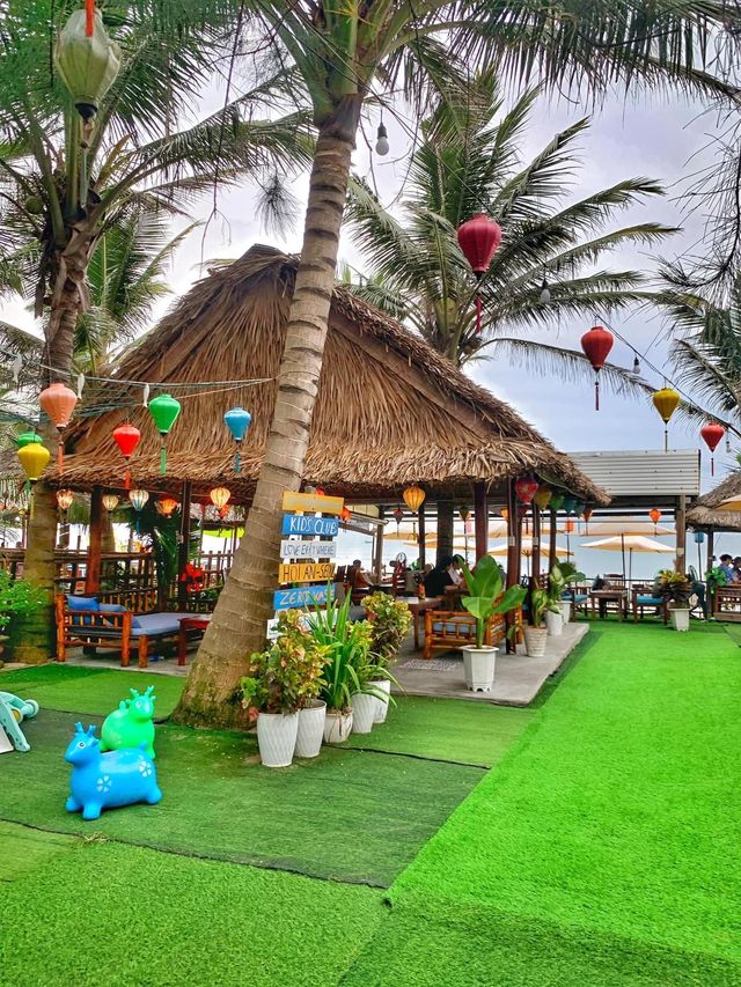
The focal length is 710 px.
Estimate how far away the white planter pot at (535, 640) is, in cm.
908.6
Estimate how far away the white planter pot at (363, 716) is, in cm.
559.8
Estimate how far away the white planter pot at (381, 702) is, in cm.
584.8
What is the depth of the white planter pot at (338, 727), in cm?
528.5
